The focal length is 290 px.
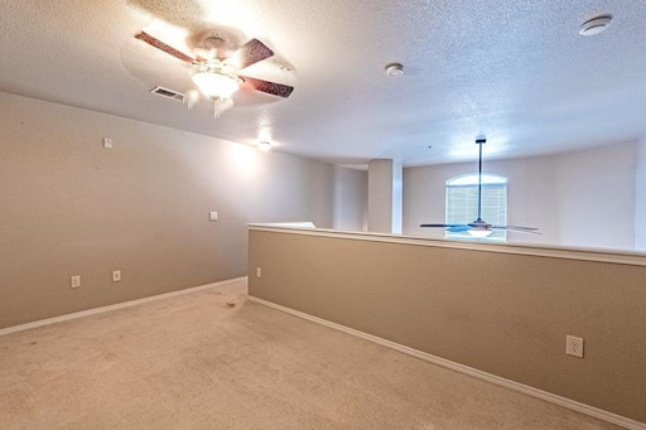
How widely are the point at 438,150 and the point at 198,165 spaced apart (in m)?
4.10

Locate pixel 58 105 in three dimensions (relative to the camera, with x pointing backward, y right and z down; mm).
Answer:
(-2905, -2852, -1182)

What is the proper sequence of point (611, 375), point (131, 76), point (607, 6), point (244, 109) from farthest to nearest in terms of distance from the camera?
point (244, 109) > point (131, 76) > point (611, 375) > point (607, 6)

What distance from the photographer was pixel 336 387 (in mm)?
2094

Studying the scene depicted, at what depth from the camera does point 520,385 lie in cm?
220

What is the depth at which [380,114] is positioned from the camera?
3315 mm

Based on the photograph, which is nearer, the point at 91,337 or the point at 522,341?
the point at 522,341

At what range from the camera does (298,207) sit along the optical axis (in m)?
6.18

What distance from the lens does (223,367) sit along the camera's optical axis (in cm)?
226

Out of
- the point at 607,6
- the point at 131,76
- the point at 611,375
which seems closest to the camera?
the point at 607,6

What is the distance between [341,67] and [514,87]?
5.11ft

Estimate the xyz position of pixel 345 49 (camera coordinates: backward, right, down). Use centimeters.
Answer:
(-197, 14, -112)

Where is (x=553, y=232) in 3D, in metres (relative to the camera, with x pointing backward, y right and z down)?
(-6.06, 4.43, 0.33)

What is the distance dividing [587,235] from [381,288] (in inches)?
191

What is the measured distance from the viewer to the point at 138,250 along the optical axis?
141 inches

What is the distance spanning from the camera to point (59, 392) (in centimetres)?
185

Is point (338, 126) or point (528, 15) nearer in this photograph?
point (528, 15)

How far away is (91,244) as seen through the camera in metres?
3.19

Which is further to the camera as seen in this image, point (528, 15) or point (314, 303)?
point (314, 303)

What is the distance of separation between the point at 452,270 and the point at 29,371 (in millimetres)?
3368

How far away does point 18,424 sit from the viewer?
1.57m

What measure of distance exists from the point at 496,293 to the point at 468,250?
1.17 feet

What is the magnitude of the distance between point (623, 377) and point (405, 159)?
4.92 meters
